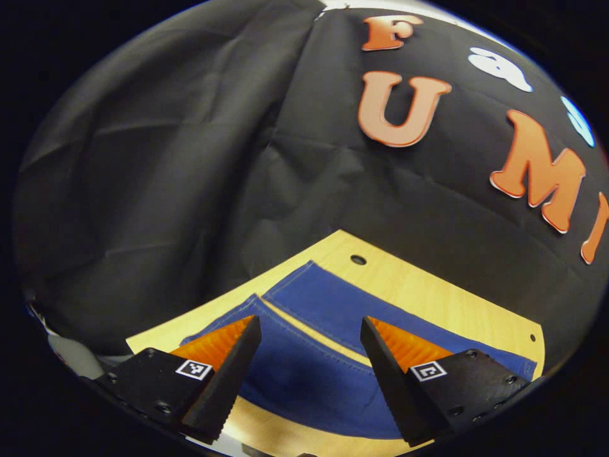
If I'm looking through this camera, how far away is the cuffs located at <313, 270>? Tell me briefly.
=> Estimated at 20.4 inches.
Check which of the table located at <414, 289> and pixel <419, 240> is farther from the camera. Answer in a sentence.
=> It's pixel <419, 240>.
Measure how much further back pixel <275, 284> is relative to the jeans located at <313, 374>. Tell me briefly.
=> Close to 8.0 inches.
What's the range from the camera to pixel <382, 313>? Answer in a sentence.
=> Pixel <382, 313> sits about 16.0 inches away.
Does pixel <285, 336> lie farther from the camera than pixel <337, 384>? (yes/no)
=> Yes.
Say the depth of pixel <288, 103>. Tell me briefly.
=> Close to 24.2 inches.
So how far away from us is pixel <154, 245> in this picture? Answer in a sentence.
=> Its depth is about 20.0 inches.
